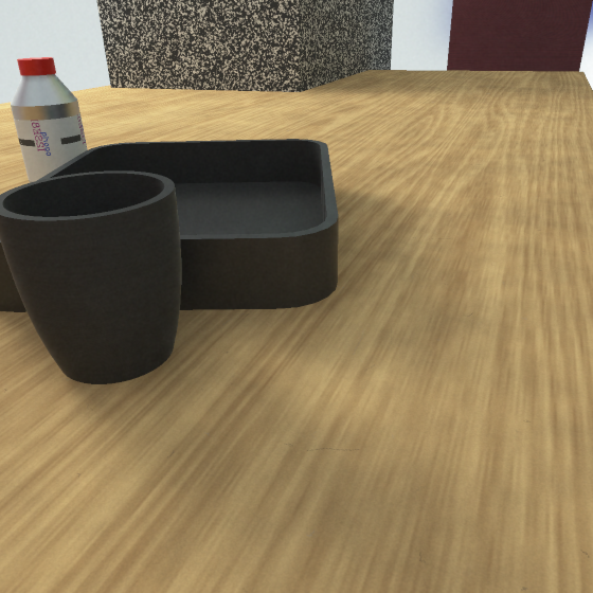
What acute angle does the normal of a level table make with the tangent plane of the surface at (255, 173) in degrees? ~0°
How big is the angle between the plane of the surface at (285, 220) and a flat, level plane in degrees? ~0°
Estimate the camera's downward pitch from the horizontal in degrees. ~27°
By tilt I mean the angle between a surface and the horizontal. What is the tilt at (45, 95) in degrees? ~56°
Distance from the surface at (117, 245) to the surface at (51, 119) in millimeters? ~341 mm
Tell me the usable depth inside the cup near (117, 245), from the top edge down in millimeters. ~76 mm
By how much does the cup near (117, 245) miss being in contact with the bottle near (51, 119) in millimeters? ~266 mm
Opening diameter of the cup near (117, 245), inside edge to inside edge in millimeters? ~66 mm
